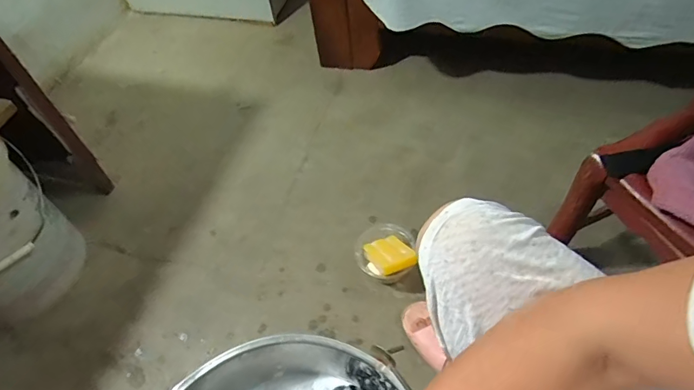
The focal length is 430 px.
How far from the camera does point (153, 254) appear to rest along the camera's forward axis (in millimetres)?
988

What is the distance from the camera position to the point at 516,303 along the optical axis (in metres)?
0.363

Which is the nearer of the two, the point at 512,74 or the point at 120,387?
the point at 120,387

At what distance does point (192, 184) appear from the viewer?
3.459 ft

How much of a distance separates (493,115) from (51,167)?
1.033m

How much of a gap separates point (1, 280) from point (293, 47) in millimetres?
976

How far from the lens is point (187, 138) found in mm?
1104

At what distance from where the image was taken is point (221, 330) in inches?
31.84

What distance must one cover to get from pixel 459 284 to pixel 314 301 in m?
0.499

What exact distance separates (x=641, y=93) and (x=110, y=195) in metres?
1.386

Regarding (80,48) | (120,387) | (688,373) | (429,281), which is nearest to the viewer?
(688,373)

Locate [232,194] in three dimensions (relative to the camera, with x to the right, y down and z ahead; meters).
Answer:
(-0.275, -0.002, 1.029)

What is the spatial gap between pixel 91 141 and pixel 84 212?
191 mm

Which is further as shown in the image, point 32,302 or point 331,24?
point 331,24

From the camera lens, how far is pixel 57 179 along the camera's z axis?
3.044ft

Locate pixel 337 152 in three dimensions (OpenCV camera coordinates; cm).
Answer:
(-2.4, -10.5, 104.4)

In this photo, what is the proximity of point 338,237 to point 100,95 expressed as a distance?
920mm

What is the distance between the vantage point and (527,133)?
1072mm

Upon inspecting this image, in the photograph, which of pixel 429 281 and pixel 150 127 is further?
pixel 150 127

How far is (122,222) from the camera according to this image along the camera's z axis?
1002 mm

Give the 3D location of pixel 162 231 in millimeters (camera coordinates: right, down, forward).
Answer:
(-434, 86, 1006)

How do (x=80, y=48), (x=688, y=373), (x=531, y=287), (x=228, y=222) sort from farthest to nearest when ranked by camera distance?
(x=80, y=48), (x=228, y=222), (x=531, y=287), (x=688, y=373)

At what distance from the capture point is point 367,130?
1.081 metres
